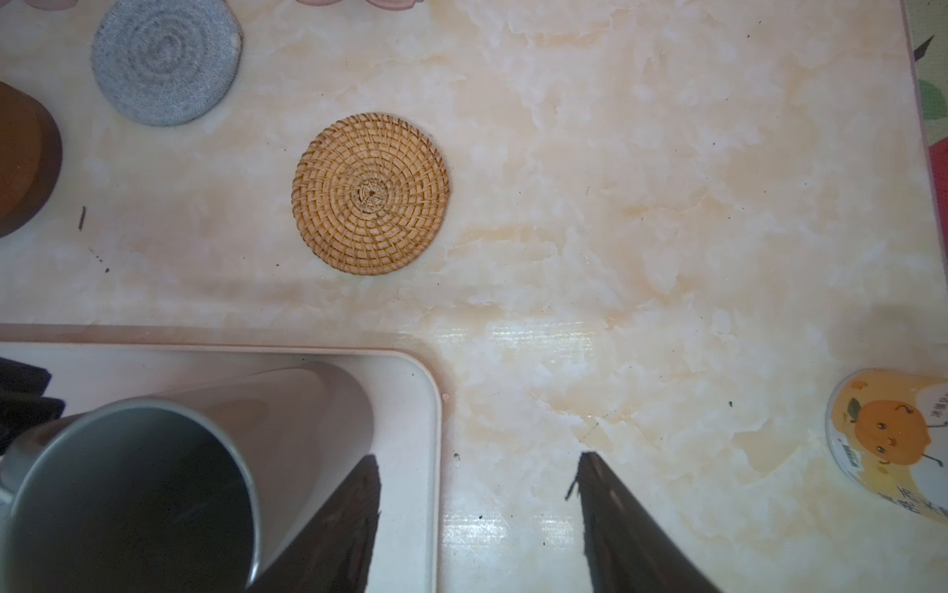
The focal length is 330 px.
1. How far must I push the gripper forward so the fingertips line up with the blue-grey coaster at (166, 46) in millimeters?
Roughly 227 mm
2. my fingertips and the rattan coaster at (370, 184): how far apart in millimeters?
Roughly 193 mm
3. In the camera's picture, would you move the gripper up or down to point at the blue-grey coaster at (166, 46)?
Up
4. Compared with the jaws, is the blue-grey coaster at (166, 46) on the left or the right?
Left
